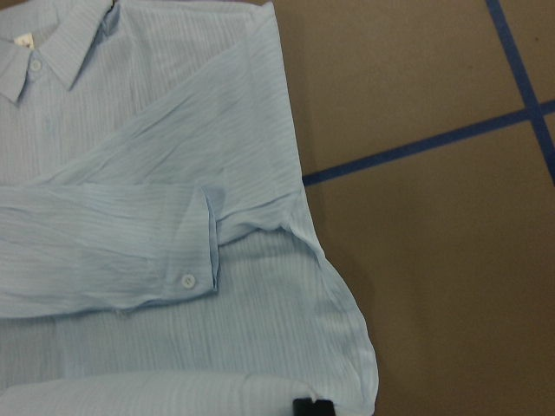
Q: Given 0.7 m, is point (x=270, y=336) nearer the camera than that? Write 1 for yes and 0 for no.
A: 1
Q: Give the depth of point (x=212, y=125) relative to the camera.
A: 379 mm
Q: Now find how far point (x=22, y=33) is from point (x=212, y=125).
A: 264 mm
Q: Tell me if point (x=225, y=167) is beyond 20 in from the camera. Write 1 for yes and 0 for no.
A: 0
